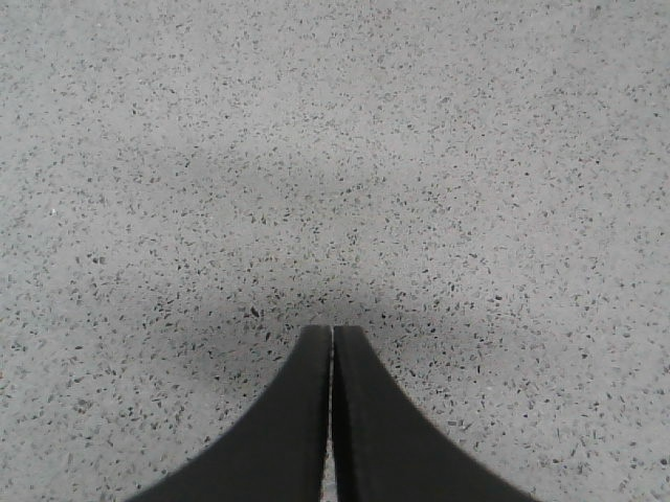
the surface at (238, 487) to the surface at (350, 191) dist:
8.9 inches
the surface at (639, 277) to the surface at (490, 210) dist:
3.1 inches
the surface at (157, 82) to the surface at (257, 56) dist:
2.4 inches
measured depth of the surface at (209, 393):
9.2 inches
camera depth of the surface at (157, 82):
12.2 inches
